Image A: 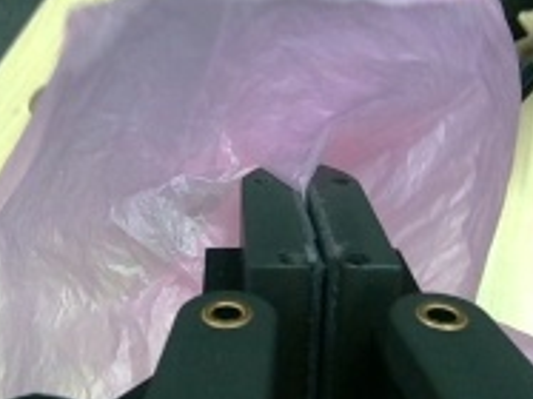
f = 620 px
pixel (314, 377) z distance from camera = 8.6 cm
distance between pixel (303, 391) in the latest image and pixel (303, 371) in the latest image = 0.3 cm
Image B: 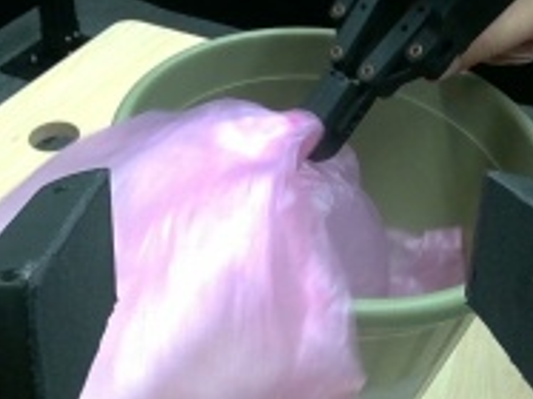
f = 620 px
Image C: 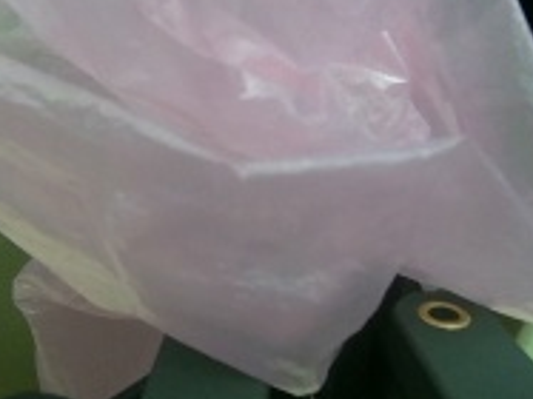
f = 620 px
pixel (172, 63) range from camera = 7.4 cm
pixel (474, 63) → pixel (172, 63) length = 4.3 cm
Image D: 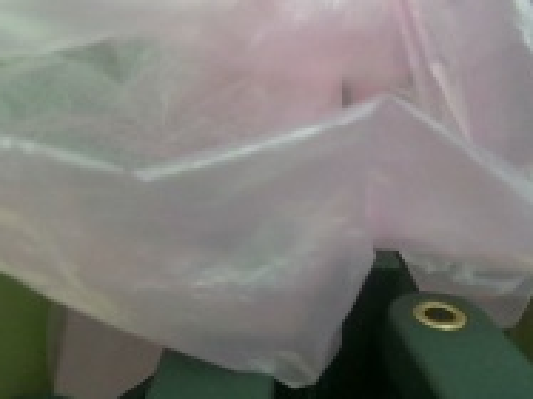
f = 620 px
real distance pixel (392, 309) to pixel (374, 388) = 1.2 cm
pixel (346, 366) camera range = 8.1 cm
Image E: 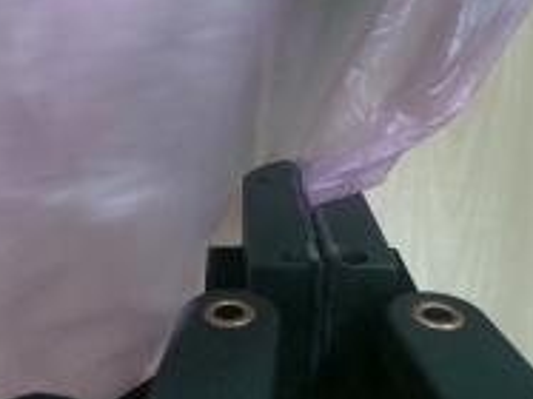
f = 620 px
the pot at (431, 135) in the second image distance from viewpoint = 37.2 cm
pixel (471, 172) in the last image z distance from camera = 27.8 cm
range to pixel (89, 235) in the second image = 8.9 cm
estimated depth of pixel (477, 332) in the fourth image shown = 7.2 cm
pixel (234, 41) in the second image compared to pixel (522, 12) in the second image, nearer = pixel (522, 12) in the second image
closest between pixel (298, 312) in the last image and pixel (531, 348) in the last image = pixel (298, 312) in the last image
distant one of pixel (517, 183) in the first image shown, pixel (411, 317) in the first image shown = pixel (517, 183) in the first image shown
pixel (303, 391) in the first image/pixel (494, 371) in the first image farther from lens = pixel (303, 391) in the first image
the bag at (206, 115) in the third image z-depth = 7.5 cm
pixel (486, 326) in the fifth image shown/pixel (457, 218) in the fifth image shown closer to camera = pixel (486, 326) in the fifth image shown
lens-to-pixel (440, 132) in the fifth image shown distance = 28.8 cm
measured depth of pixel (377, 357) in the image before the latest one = 8.0 cm
